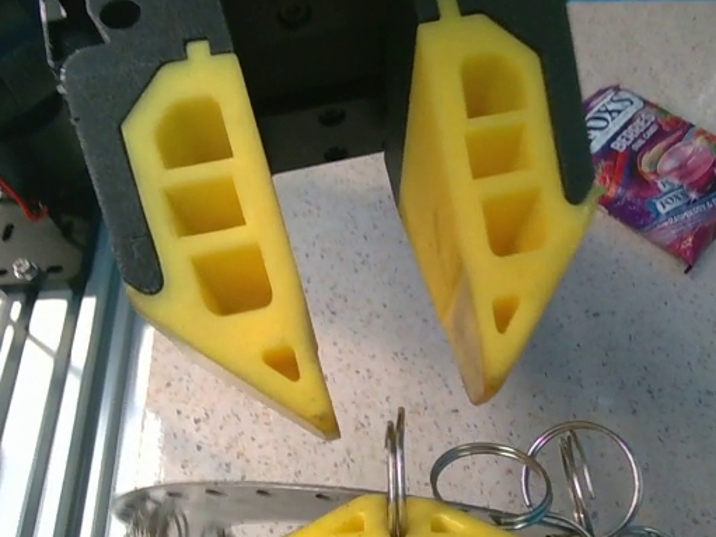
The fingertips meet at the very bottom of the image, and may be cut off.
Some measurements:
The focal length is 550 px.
Tool tip moves 100 mm along its heading. Still short of the candy packet @ 673,178 afterwards? Yes
I'm aiming for the candy packet @ 673,178: left or right from here? Right
